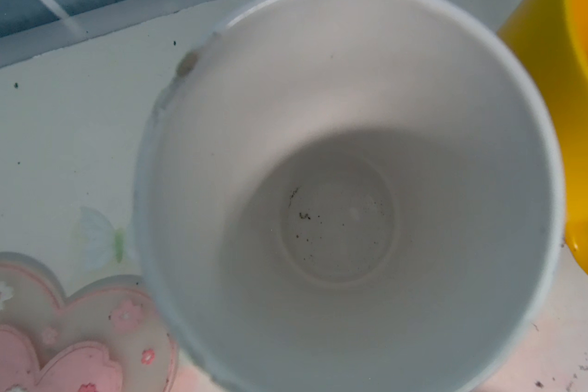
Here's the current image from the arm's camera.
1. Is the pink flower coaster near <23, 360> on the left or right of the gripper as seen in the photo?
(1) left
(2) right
(1)
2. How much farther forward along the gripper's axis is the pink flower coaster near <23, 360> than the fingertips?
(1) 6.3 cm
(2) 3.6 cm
(2)
